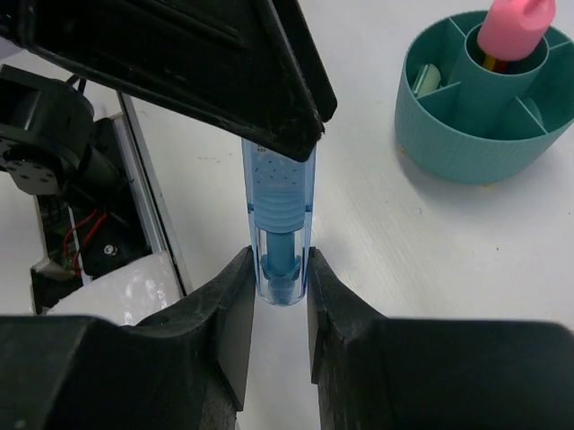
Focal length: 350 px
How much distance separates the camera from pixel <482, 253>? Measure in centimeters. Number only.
32.7
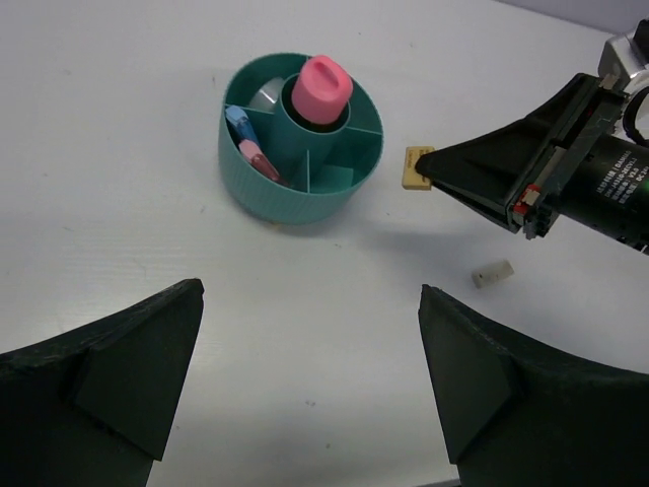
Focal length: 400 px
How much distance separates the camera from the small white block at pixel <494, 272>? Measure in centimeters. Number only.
46.9
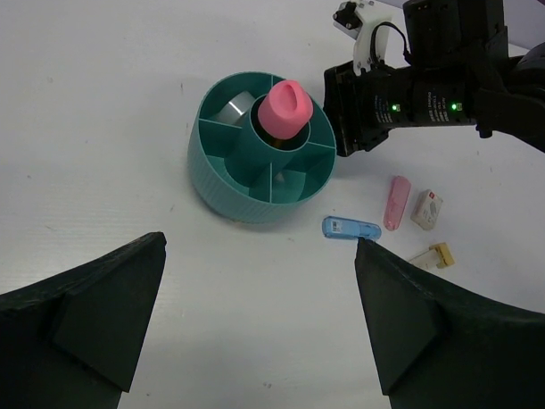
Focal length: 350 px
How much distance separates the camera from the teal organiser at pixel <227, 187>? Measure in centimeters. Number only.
31.6
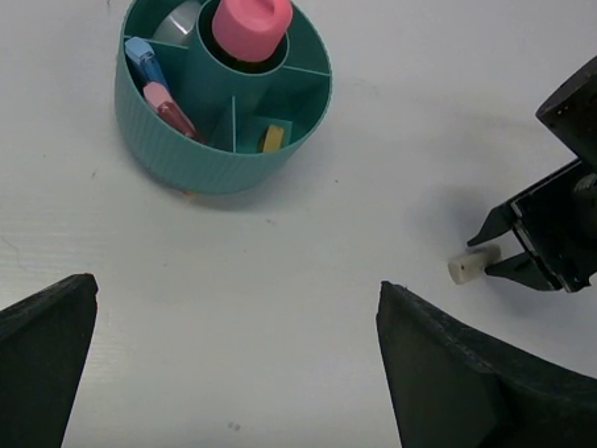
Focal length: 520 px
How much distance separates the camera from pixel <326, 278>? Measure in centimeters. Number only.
42.8
